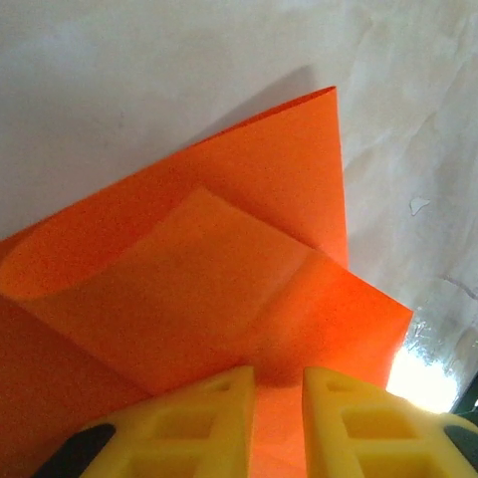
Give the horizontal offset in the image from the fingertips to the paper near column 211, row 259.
Probably 0.012 meters left.
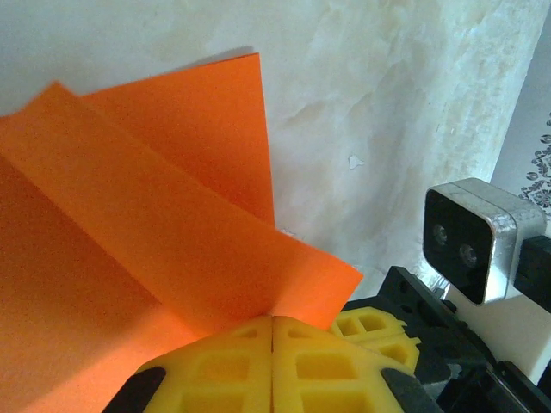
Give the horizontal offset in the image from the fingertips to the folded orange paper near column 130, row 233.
Probably 0.033 meters left.
